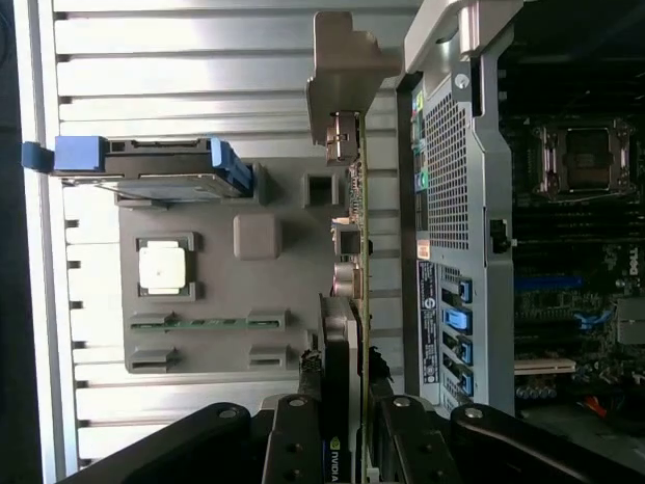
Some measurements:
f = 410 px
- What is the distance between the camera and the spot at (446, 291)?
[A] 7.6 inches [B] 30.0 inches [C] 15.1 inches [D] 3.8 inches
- C
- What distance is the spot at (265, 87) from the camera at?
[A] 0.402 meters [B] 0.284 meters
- A
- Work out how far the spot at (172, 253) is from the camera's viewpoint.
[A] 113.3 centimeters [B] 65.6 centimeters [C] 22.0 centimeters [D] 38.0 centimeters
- D
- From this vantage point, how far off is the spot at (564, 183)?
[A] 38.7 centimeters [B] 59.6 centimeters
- A
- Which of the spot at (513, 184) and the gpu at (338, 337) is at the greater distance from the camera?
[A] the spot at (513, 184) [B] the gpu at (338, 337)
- A
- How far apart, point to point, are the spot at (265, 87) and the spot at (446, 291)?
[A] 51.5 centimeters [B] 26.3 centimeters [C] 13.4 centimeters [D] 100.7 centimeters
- B
